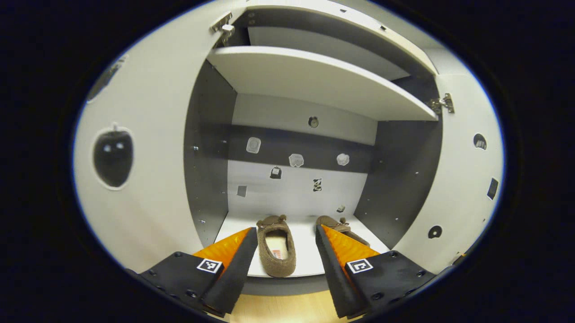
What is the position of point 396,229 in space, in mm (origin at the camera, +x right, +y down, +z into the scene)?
(350, 237, 316)

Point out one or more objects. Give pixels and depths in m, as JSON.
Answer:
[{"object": "shoe cabinet", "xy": [314, 76], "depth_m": 0.233}]

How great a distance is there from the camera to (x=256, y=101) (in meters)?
0.407

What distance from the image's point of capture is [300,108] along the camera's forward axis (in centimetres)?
43.7

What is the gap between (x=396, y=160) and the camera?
1.269 ft

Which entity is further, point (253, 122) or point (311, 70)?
point (253, 122)

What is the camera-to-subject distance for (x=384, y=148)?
17.87 inches

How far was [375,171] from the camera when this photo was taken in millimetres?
492

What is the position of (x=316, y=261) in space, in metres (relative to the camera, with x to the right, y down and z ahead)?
(0.080, 0.304, 0.306)

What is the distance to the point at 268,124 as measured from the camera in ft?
1.432

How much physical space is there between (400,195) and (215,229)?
573 millimetres

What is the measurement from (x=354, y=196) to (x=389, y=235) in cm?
26.3

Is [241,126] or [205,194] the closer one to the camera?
[205,194]

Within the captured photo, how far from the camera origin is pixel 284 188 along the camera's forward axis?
1.641 ft

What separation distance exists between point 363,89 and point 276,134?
0.301 m

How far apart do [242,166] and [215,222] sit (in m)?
0.221

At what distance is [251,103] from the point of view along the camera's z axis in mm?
406

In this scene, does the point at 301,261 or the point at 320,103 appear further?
the point at 320,103
